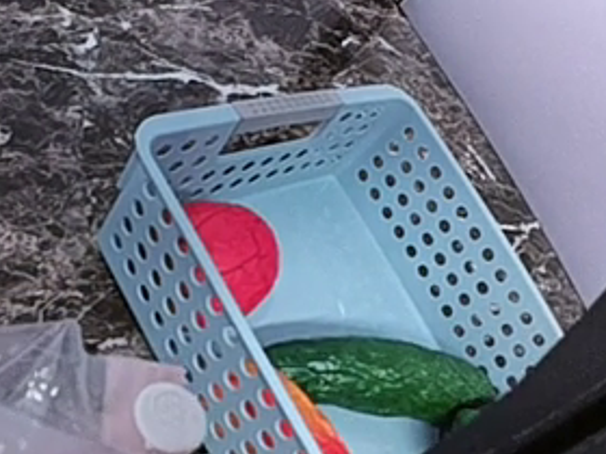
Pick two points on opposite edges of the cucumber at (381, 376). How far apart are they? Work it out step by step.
Real span ≈ 4.2 cm
Opposite edges: (375, 415), (387, 340)
Span in the image = √((387 - 375)² + (415 - 340)²) = 76 px
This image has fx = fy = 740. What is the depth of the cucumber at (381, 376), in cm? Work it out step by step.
Depth = focal length × real span / span in the image = 740 × 4.2 / 76 = 40.9 cm
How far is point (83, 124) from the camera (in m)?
0.42
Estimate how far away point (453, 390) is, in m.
0.40
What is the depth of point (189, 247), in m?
0.31
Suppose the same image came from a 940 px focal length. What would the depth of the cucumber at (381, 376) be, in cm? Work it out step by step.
Depth = focal length × real span / span in the image = 940 × 4.2 / 76 = 51.9 cm
